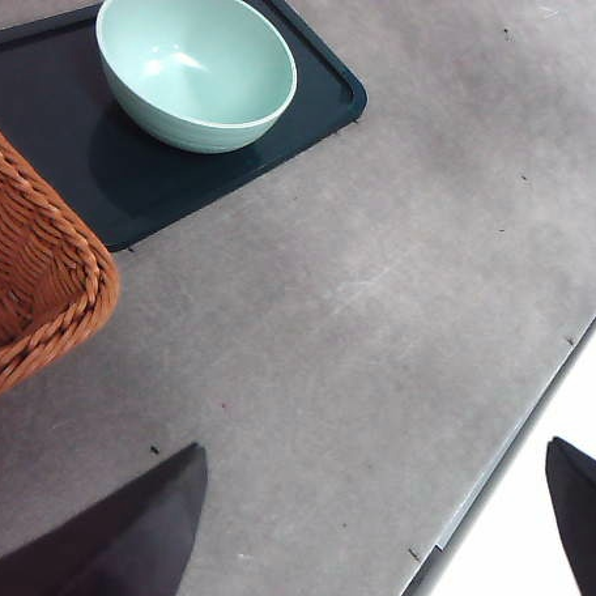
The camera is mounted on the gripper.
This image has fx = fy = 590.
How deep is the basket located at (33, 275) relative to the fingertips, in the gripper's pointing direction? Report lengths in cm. Approx. 18 cm.
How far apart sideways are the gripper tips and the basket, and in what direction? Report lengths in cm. Left 17 cm.
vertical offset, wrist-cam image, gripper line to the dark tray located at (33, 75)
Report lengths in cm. Up 8 cm.
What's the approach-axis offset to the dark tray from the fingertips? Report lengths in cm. Approx. 30 cm.
